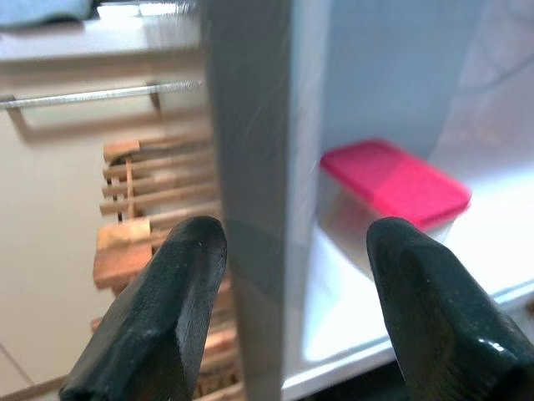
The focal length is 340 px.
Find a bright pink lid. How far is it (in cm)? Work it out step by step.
Location: (399, 184)
Edge pixels: (332, 151), (456, 216)
Span in the image = √((456 - 332)² + (216 - 151)²) = 140 px
Real span ≈ 9.0 cm
Distance from the camera = focal length · real span / span in the image = 340 · 9.0 / 140 = 21.9 cm
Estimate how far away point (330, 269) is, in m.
0.243
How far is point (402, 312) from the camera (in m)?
0.076
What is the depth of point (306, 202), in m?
0.104
